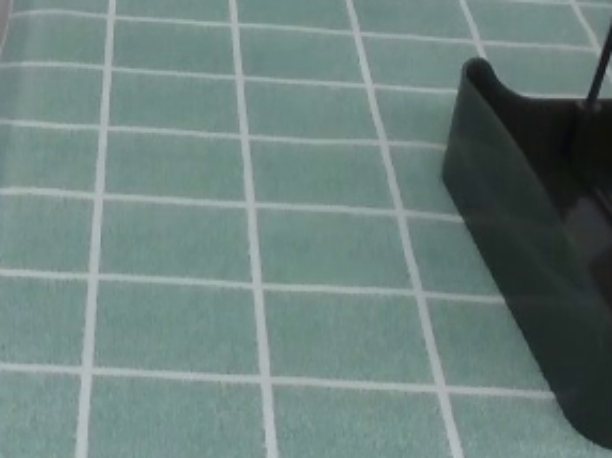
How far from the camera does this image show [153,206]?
0.427 meters

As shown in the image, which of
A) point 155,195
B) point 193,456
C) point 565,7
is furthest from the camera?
point 565,7

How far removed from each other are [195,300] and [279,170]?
0.082m

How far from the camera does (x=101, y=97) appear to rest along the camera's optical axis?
478mm

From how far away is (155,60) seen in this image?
1.660 ft

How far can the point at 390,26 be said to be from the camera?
55.7 cm

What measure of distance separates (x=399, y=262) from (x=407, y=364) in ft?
0.164

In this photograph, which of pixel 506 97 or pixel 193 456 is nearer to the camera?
pixel 193 456

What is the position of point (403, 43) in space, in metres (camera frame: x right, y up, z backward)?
(0.040, 0.077, -0.546)

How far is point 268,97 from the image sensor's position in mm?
495

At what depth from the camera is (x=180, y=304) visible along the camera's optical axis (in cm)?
38.6

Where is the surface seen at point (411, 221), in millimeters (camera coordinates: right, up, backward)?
(36, 2, -442)

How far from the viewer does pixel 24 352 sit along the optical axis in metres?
0.359

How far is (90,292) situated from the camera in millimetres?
385

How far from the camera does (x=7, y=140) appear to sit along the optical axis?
44.6 cm

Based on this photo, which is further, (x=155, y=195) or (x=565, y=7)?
(x=565, y=7)

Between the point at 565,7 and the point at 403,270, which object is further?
the point at 565,7

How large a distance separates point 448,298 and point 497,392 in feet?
0.140

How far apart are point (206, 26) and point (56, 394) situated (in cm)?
22.9

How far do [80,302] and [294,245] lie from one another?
0.077 meters

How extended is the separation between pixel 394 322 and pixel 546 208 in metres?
0.056

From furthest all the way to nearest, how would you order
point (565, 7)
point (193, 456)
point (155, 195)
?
point (565, 7) → point (155, 195) → point (193, 456)

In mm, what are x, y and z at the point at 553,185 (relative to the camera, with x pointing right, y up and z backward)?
(88, 15, -473)
